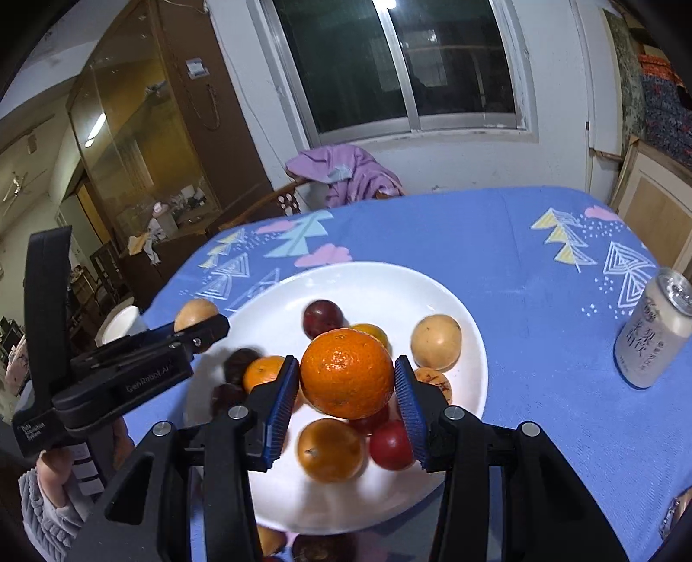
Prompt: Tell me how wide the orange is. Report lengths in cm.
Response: About 4.4 cm

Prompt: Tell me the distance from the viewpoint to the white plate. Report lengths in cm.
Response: About 28.1 cm

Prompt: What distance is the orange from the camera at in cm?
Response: About 10.6 cm

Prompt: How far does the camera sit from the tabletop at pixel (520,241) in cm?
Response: About 28.8 cm

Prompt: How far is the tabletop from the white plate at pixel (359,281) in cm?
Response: About 21.8 cm

